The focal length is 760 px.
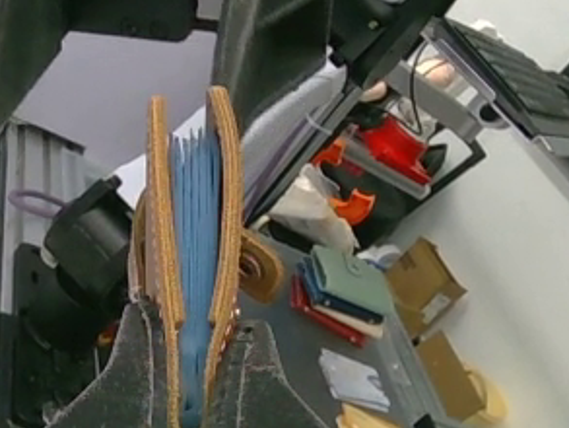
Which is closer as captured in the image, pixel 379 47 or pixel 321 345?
pixel 379 47

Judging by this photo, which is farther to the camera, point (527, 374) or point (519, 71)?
point (527, 374)

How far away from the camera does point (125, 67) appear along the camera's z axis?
0.821 meters

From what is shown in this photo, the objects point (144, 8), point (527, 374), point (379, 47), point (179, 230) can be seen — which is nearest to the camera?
point (179, 230)

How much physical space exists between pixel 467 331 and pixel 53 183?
2.404 meters

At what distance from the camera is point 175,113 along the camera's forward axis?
87.2 centimetres

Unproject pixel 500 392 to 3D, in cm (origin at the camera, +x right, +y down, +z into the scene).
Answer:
(77.5, 64.2, 275.4)

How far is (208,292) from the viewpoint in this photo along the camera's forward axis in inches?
5.00

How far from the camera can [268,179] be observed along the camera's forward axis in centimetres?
92.3

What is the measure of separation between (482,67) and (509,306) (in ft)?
7.462

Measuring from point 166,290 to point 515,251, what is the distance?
2926 millimetres

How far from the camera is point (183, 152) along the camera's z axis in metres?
0.149

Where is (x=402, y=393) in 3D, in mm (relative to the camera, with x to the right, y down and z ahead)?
(146, 222, 941)

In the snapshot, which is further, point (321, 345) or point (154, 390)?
point (321, 345)

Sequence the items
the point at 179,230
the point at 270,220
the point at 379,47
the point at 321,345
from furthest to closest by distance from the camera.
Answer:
the point at 270,220, the point at 321,345, the point at 379,47, the point at 179,230

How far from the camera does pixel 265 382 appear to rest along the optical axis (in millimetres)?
104

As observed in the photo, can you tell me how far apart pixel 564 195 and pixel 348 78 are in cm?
243.3

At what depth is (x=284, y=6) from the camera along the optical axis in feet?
0.678

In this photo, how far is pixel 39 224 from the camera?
0.731 meters

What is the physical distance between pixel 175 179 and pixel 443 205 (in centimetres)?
318.8

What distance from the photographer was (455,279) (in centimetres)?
306.9

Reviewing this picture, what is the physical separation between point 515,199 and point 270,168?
7.420 ft

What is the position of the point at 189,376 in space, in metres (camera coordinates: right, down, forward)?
(-0.014, 0.023, 0.108)
